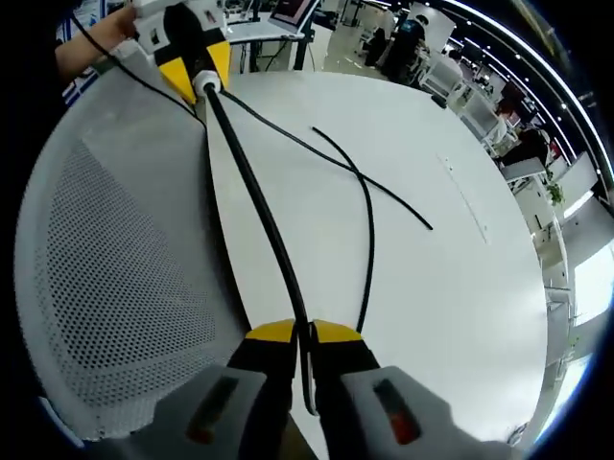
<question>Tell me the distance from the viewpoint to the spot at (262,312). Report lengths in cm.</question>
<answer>23.6 cm</answer>
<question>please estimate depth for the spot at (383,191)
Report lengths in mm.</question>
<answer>358 mm</answer>
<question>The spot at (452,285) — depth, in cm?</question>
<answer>30.7 cm</answer>
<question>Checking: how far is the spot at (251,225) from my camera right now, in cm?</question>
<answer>28.1 cm</answer>
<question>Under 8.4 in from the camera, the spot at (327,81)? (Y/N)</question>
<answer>N</answer>
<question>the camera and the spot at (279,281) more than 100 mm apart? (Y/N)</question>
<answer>Y</answer>
